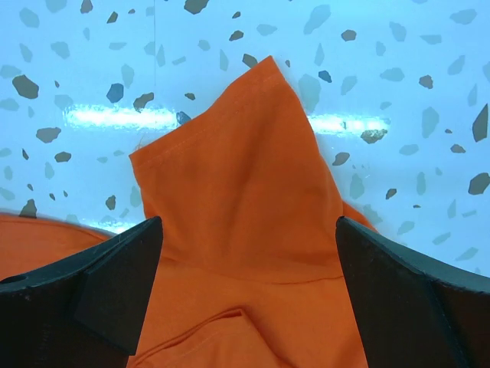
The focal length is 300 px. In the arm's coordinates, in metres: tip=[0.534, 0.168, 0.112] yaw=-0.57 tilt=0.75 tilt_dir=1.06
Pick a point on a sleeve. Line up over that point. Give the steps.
Sleeve: pixel (245, 169)
Going straight down, the gripper lands at: (255, 198)
Offset right in the image ≈ -0.007 m
Offset up in the image ≈ 0.023 m
Image right, in the arm's axes = (cos(yaw), sin(yaw)) = (cos(-0.57), sin(-0.57)) = (0.842, -0.540)
Image up, in the arm's axes = (-sin(yaw), cos(yaw)) = (0.540, 0.842)
Move = offset right · image right + offset up · image up = -0.007 · (0.842, -0.540) + 0.023 · (0.540, 0.842) = (0.007, 0.023) m
New position = tip + move = (0.534, 0.168) + (0.007, 0.023) = (0.541, 0.191) m
Distance to move = √(0.007² + 0.023²) = 0.024 m
Lined up already (within 0.02 m)? 0.024 ≥ 0.02, so no
